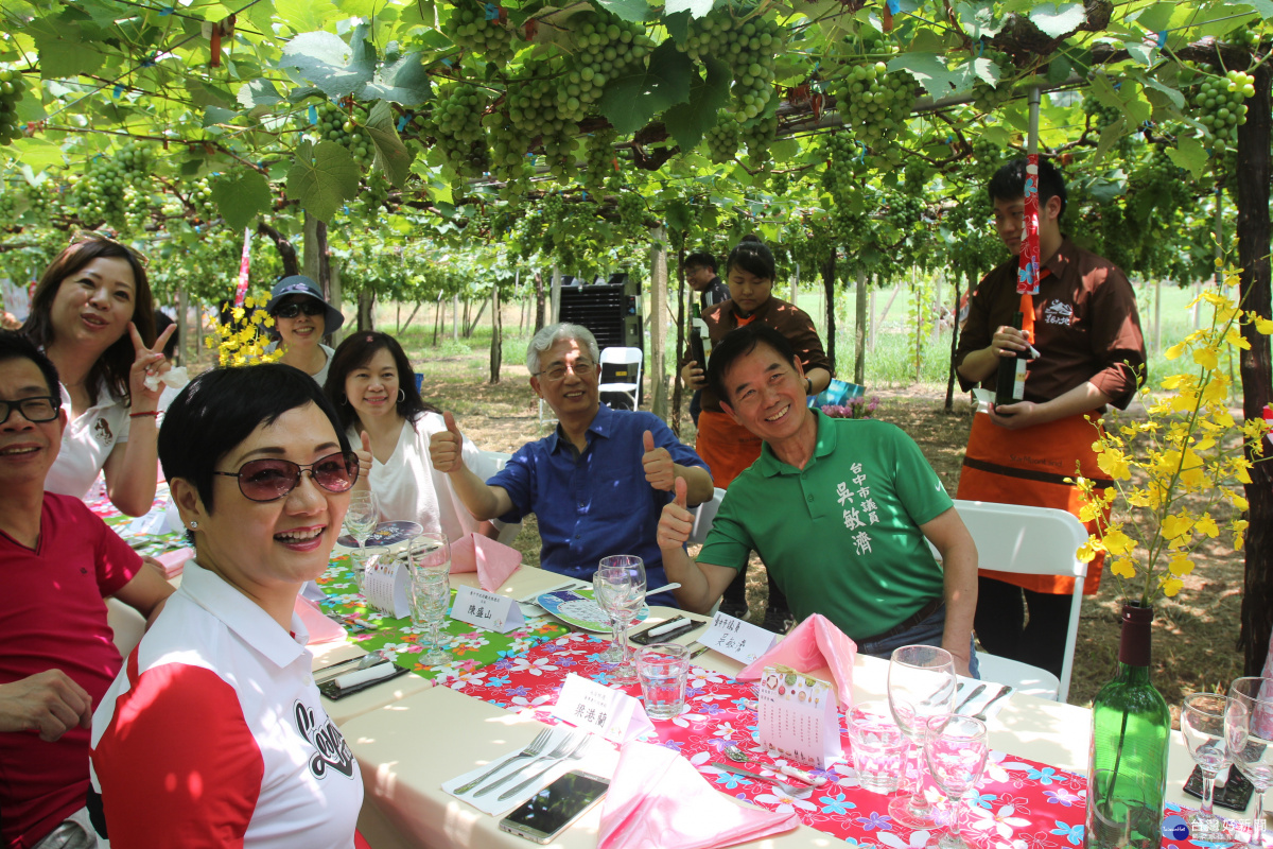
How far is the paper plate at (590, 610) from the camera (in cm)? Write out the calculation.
Endpoints: (541, 594), (639, 623)
Actual span ≈ 29.0 cm
Apparent span = √((639 − 541)² + (623 − 594)²) = 102 px
Focal length ≈ 770 px
Depth = focal length × actual span / apparent span = 770 × 29.0 / 102 = 218.9 cm
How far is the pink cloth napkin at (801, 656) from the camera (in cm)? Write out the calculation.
Endpoints: (737, 674), (853, 702)
Actual span ≈ 24.9 cm
Apparent span = √((853 − 737)² + (702 − 674)²) = 119 px
Depth = focal length × actual span / apparent span = 770 × 24.9 / 119 = 161.1 cm
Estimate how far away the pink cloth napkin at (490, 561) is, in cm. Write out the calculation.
Endpoints: (450, 544), (512, 573)
Actual span ≈ 22.1 cm
Apparent span = √((512 − 450)² + (573 − 544)²) = 68 px
Depth = focal length × actual span / apparent span = 770 × 22.1 / 68 = 250.2 cm
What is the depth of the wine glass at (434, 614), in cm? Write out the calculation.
Endpoints: (430, 574), (437, 665)
Actual span ≈ 23.3 cm
Apparent span = √((437 − 430)² + (665 − 574)²) = 91 px
Depth = focal length × actual span / apparent span = 770 × 23.3 / 91 = 197.2 cm
